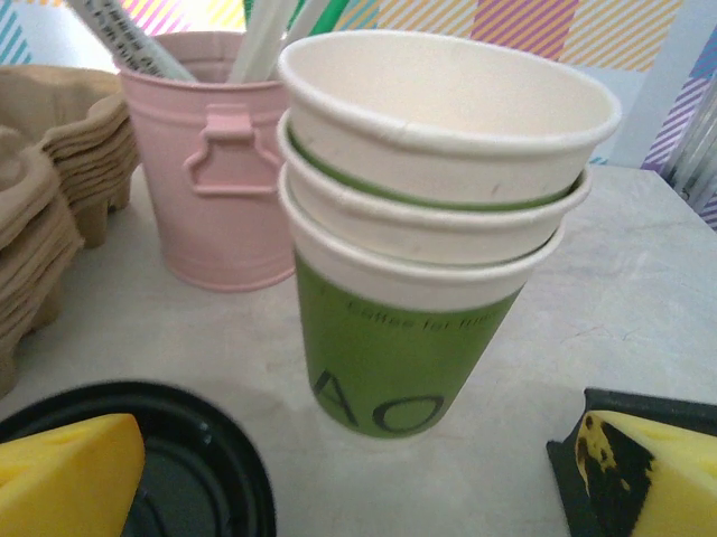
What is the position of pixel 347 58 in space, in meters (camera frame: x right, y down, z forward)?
(-0.002, -0.067, 0.138)

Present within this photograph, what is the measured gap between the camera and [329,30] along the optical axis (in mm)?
195

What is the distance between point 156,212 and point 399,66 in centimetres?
15.8

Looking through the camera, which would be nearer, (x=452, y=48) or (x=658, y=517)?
(x=658, y=517)

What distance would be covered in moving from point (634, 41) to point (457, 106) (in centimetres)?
37.3

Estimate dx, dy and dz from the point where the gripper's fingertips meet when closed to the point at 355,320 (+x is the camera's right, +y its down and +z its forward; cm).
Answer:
(-0.1, -2.0, 3.5)

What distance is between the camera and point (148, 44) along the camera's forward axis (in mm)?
186

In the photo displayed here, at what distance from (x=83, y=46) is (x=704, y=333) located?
1.889 ft

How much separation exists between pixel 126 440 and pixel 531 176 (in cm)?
9.9

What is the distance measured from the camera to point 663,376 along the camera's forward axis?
230 millimetres

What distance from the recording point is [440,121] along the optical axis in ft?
0.509

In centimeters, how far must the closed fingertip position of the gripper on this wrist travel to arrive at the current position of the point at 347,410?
7.5

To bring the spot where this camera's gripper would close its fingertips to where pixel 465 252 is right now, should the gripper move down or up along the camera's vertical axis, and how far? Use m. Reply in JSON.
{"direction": "up", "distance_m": 0.039}

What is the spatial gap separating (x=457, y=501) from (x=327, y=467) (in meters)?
0.053

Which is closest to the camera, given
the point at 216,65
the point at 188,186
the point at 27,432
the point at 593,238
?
the point at 27,432

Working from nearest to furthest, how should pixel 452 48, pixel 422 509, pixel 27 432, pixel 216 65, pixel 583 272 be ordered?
pixel 27 432
pixel 452 48
pixel 422 509
pixel 216 65
pixel 583 272

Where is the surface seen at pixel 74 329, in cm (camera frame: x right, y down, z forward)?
(-14.1, 3.0, 22.1)

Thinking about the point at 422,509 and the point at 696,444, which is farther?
the point at 422,509

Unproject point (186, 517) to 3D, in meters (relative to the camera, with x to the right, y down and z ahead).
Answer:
(-0.052, 0.078, 0.137)

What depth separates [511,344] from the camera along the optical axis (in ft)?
0.787

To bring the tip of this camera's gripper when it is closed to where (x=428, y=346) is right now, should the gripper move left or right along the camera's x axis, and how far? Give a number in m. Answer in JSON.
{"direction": "right", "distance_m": 0.021}

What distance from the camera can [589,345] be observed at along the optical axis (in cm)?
24.4

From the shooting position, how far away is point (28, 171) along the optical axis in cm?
18.3

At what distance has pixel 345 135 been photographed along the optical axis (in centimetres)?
9.3

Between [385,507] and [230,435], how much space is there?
71mm

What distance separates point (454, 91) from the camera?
15.0 cm

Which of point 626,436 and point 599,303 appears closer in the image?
point 626,436
